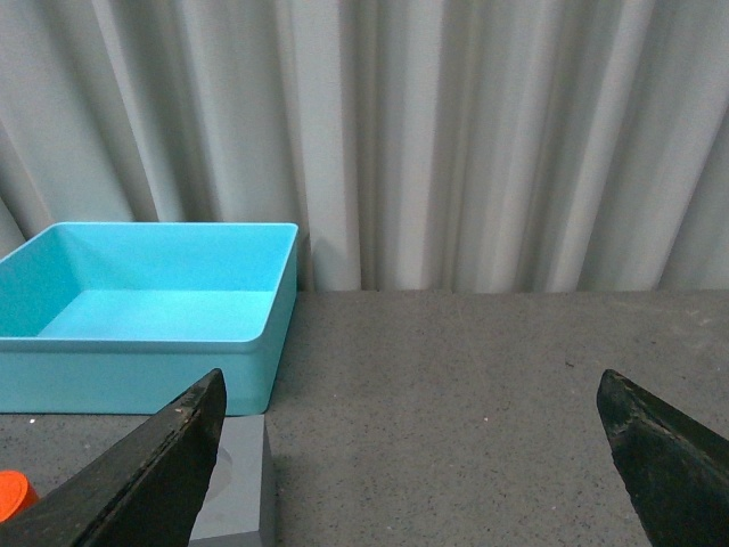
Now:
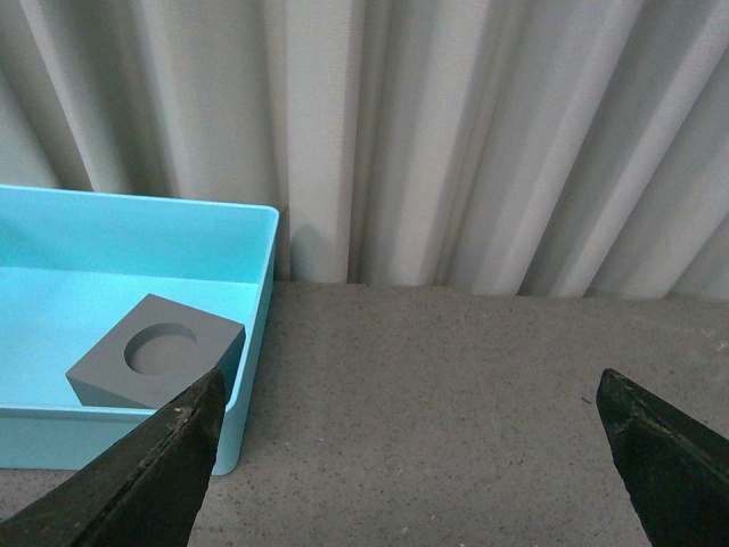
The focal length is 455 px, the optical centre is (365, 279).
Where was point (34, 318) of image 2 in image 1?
[110, 322]
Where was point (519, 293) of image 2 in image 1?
[513, 290]
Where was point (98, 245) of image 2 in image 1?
[159, 266]
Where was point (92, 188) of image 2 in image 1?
[157, 216]
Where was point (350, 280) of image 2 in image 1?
[364, 288]
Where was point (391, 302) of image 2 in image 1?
[397, 301]
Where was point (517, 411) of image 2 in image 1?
[505, 373]
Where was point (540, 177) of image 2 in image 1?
[509, 182]
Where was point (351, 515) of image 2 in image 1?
[357, 445]
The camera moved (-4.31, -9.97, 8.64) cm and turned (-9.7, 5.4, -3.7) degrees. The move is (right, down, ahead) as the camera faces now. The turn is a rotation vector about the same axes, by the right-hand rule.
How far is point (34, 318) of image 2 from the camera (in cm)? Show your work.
Same point in image 1: (110, 322)
Lens distortion: small
With the camera's turn undone = (110, 322) rotated by (9.7, -5.4, 3.7) degrees = (50, 226)
Disparity in y = 226 - 318 = -92 px
Pixels from centre = 226 - 279 = -53 px
Depth = (focal length * move down - pixels from centre * move ahead) / disparity = (455 * (-9.97) - (-53) * 8.64) / (-92) = (-4536.35 - (-457.92)) / (-92) = -4078.43 / (-92) = 44.3 cm
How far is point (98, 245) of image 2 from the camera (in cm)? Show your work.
Same point in image 1: (159, 266)
Lens distortion: small
With the camera's turn undone = (159, 266) rotated by (9.7, -5.4, 3.7) degrees = (103, 169)
Disparity in y = 169 - 245 = -76 px
Pixels from centre = 169 - 279 = -110 px
Depth = (focal length * move down - pixels from centre * move ahead) / disparity = (455 * (-9.97) - (-110) * 8.64) / (-76) = (-4536.35 - (-950.4)) / (-76) = -3585.95 / (-76) = 47.2 cm
